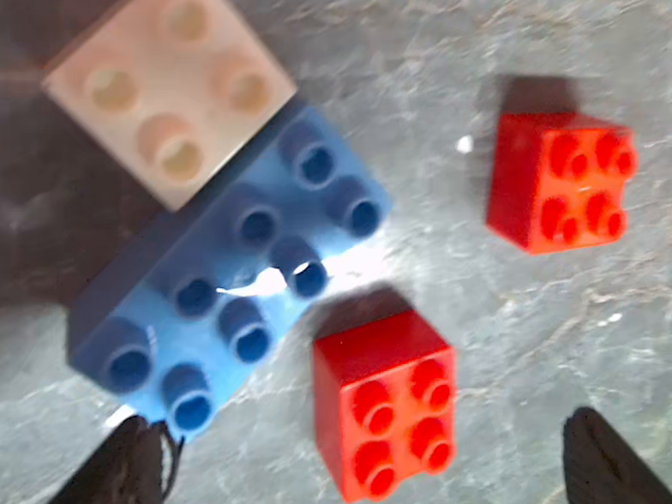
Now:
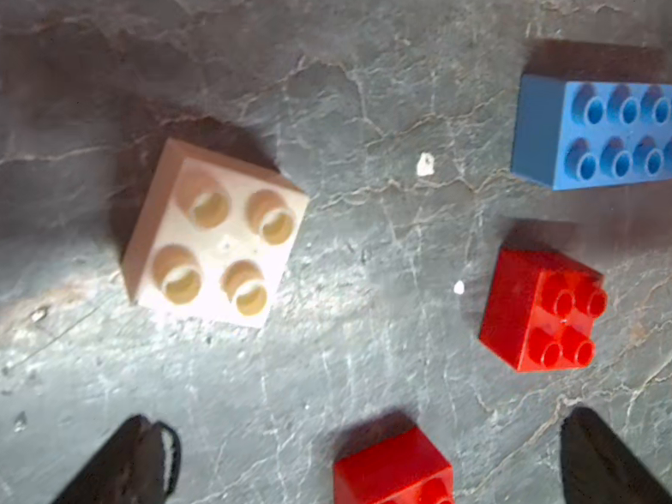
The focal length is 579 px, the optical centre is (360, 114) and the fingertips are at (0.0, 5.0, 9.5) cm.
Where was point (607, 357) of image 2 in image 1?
[644, 250]
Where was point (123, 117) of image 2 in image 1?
out of view
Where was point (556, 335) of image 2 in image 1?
[575, 207]
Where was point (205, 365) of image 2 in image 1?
[142, 204]
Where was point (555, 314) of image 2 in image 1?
[571, 180]
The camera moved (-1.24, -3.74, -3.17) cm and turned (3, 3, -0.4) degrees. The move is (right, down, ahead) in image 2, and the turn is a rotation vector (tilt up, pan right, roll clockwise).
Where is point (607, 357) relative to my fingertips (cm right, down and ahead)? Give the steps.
Same point in image 1: (644, 250)
Lens distortion: small, but non-square pixels can throw off triangulation
Depth ≈ 23.7 cm
Right of the camera ≈ 10.1 cm
Down from the camera ≈ 9.3 cm
Offset = (right, down, depth) - fingertips = (10.1, 9.3, 23.7) - (0.0, 5.0, 9.5) = (10.1, 4.3, 14.2) cm
Between the fingers? no
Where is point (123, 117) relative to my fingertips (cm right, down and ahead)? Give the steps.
Same point in image 1: out of view, so can't triangulate
Depth ≈ 13.2 cm
Right of the camera = (x - centre x) * depth / focal length = (123 - 360) * 13.2 / 579 = -5.4 cm
Down from the camera = (y - centre y) * depth / focal length = (117 - 114) * 13.2 / 579 = 0.1 cm
Offset = (right, down, depth) - fingertips = (-5.4, 0.1, 13.2) - (0.0, 5.0, 9.5) = (-5.4, -4.9, 3.7) cm
Between the fingers? no
